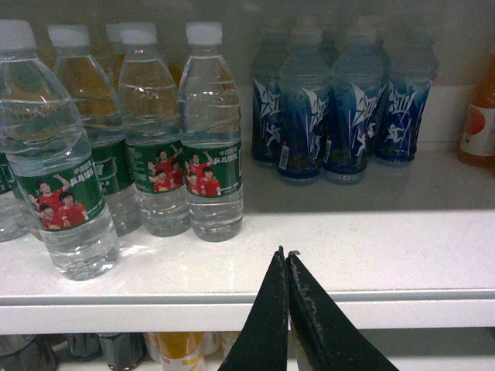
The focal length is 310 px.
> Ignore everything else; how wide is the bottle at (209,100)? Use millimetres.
58 mm
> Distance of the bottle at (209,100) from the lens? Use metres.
Looks like 0.285 m.
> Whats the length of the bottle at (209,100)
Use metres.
It measures roughly 0.224 m.
